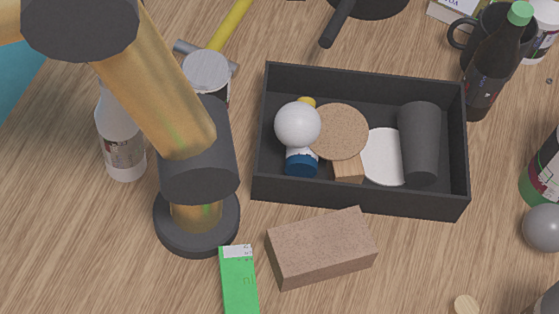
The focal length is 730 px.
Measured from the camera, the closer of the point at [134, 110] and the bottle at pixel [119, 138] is the point at [134, 110].
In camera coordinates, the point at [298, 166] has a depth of 1047 mm.
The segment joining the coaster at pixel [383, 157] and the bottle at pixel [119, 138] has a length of 401 mm.
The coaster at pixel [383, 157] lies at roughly 1107 mm from the camera.
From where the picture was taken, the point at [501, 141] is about 1150 mm away.
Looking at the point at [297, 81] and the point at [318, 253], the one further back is the point at [297, 81].
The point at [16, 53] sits 1055 mm from the camera.
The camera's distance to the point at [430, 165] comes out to 1045 mm.
